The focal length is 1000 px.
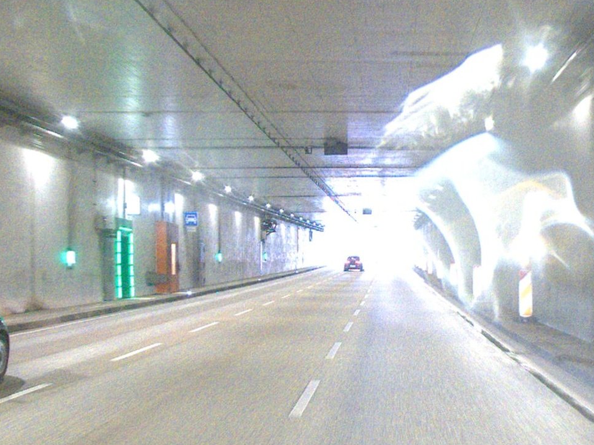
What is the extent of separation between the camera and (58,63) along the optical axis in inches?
780

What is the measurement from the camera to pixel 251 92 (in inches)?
905

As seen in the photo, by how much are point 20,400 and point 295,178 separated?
3778 centimetres

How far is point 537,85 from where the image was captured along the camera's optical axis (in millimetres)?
21759

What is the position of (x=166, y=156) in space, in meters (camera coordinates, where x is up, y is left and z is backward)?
(2.28, 4.75, -37.50)

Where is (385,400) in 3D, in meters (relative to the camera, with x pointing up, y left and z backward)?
(-1.86, -0.96, -10.78)

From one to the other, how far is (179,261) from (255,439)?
3281cm

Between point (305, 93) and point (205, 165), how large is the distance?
18581 mm

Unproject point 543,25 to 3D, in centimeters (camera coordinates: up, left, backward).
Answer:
(309, -404, -1611)

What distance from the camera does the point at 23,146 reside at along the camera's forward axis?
25538mm

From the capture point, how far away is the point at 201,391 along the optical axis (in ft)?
38.9

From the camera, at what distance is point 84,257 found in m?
30.2

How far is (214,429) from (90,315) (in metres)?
17.6

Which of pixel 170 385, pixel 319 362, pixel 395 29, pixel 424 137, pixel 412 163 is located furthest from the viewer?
pixel 412 163

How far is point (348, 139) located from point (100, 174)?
7825 millimetres

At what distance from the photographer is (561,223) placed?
20167 mm

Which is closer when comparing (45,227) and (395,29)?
(395,29)

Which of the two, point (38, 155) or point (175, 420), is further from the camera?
point (38, 155)

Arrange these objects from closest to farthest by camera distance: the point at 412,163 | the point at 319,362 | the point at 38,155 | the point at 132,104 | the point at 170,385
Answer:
1. the point at 170,385
2. the point at 319,362
3. the point at 132,104
4. the point at 38,155
5. the point at 412,163

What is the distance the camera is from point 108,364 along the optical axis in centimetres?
1493

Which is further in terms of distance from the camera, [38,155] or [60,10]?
[38,155]

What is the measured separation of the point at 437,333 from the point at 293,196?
144 feet

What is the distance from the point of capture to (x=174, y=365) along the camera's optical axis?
48.1 ft
